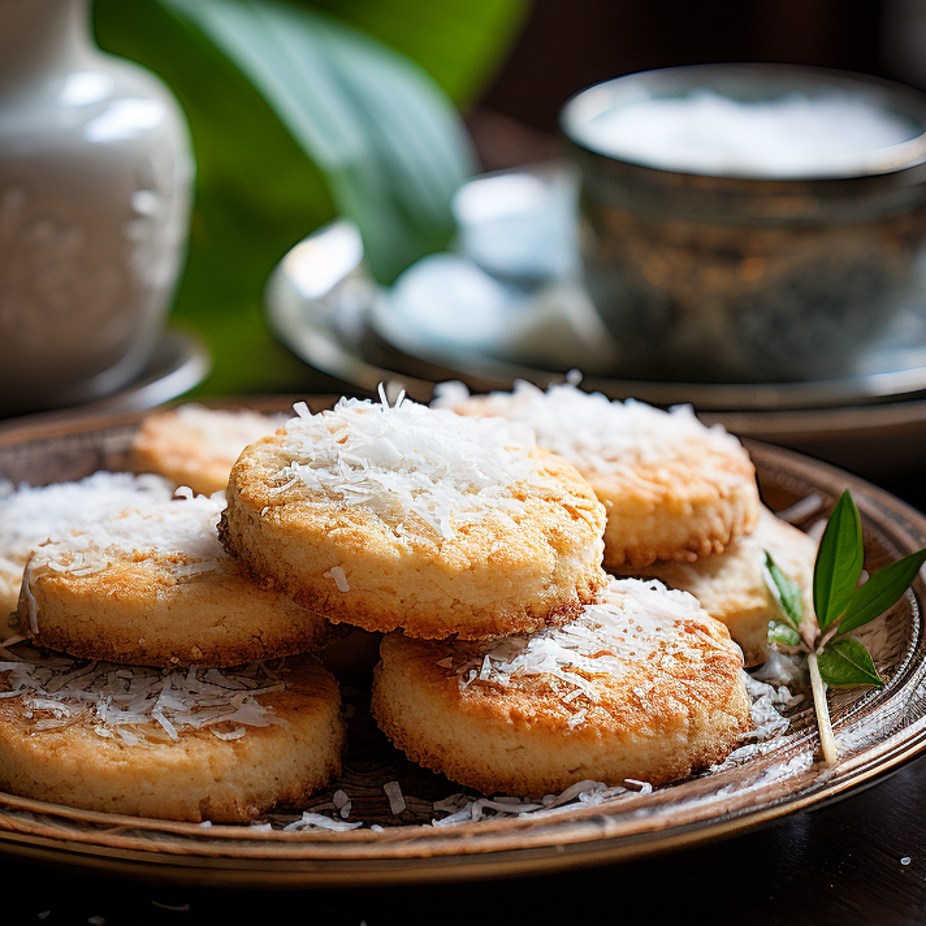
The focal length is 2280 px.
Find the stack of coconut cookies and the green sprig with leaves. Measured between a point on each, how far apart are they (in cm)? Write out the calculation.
Stack of coconut cookies: at (355, 585), depth ≈ 38.1 cm
Green sprig with leaves: at (838, 610), depth ≈ 41.6 cm
Offset in the image plane ≈ 8.9 cm
Depth offset = 41.6 - 38.1 = 3.5 cm
Distance = √(offset in the image plane² + depth offset²) = √(8.9² + 3.5²) = 9.6 cm
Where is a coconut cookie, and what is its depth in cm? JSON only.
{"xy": [152, 734], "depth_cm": 37.9}
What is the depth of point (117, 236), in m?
0.58
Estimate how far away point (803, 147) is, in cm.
62.1
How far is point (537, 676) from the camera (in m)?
0.39
